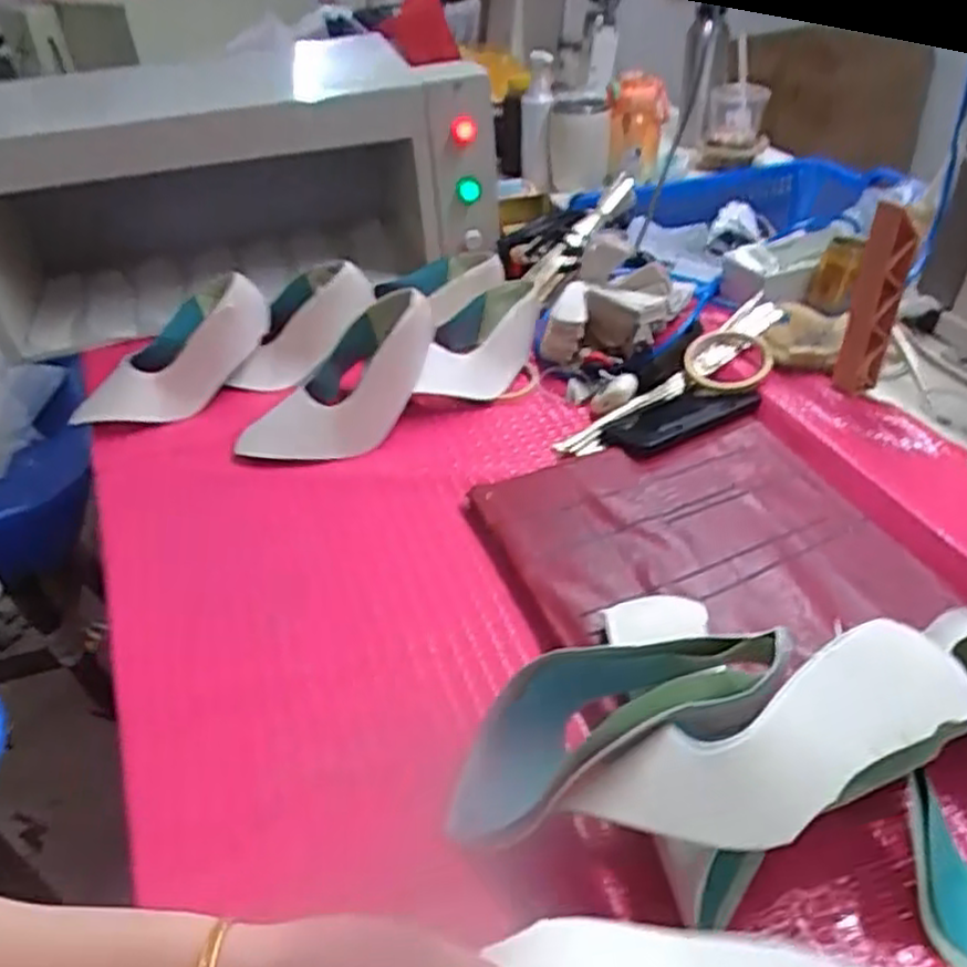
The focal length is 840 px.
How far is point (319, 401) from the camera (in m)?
0.821
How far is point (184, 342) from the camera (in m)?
0.928
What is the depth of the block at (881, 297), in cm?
80.1
